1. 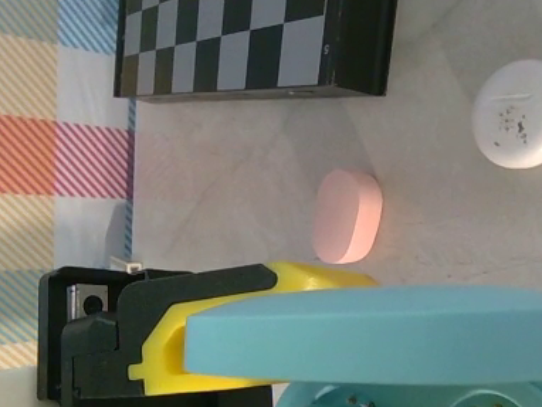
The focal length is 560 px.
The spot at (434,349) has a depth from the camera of 5.8 centimeters.
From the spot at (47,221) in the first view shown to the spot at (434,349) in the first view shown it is 67.8 centimeters.
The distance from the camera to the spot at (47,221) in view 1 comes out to 67.5 centimeters.
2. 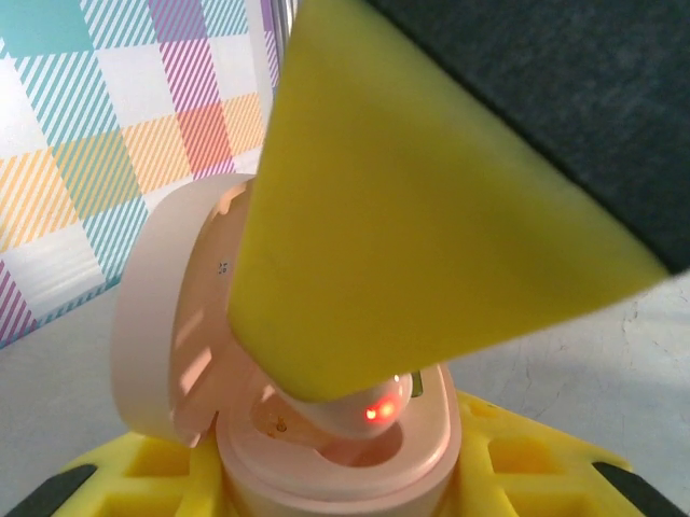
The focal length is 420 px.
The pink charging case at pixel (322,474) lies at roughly 5.4 centimeters from the camera.
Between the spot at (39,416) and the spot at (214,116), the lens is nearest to the spot at (39,416).
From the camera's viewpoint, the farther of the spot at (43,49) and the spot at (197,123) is the spot at (197,123).
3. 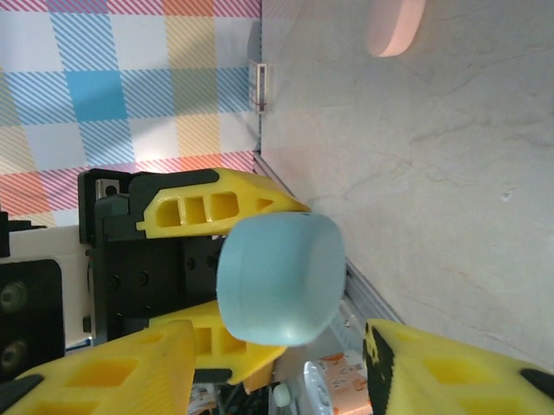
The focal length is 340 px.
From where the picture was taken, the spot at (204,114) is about 68.7 centimeters away.
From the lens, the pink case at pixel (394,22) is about 25.0 centimeters away.
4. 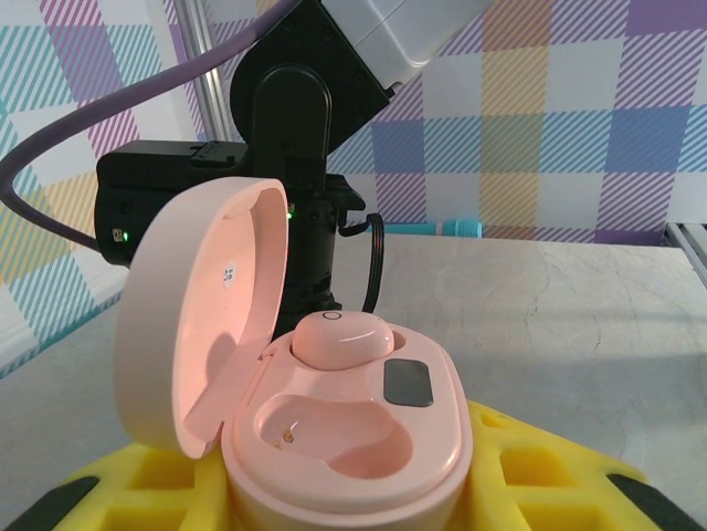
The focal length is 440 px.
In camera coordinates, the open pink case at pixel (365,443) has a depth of 6.6 centimeters.
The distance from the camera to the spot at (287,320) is 24.5 centimeters.
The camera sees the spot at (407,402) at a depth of 7.1 centimeters.
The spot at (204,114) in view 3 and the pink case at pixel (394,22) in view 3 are 49.5 centimeters apart.
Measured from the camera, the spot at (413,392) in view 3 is 6.1 centimeters away.
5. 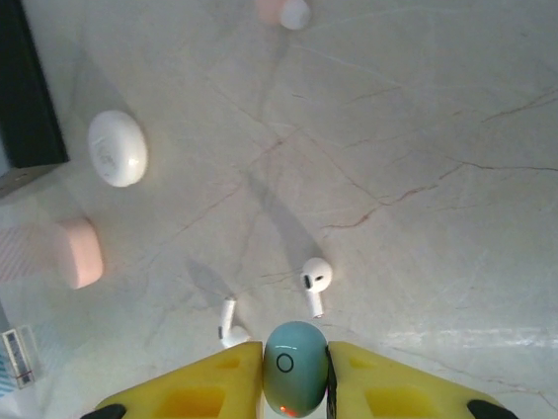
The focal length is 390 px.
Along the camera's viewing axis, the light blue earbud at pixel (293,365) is 8.1 centimeters out.
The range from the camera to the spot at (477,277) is 13.9 centimeters.
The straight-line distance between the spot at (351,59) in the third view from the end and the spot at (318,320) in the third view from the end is 32.0 centimeters.
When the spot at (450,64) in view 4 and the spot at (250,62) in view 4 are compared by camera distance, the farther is the spot at (450,64) in view 4.
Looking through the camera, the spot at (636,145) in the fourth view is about 59.7 centimeters away.
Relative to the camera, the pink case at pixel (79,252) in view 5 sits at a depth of 31.6 centimeters.
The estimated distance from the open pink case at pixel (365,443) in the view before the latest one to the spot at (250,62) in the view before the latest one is 17.3 centimeters.
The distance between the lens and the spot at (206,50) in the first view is 44.9 centimeters.
